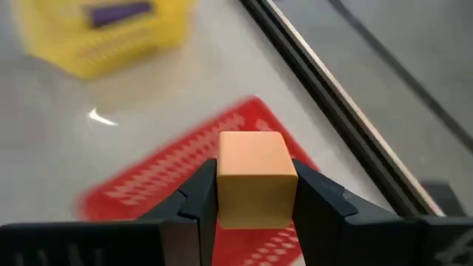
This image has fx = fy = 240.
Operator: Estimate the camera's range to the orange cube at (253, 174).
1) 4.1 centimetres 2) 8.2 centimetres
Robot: 2
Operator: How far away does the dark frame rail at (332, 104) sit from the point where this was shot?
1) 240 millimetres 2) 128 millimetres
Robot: 1
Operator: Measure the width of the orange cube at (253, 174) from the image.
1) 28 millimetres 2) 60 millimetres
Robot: 1
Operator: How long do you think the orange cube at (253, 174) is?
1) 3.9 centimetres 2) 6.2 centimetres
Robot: 1
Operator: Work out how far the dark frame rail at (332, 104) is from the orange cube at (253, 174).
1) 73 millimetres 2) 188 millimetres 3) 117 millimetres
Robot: 2
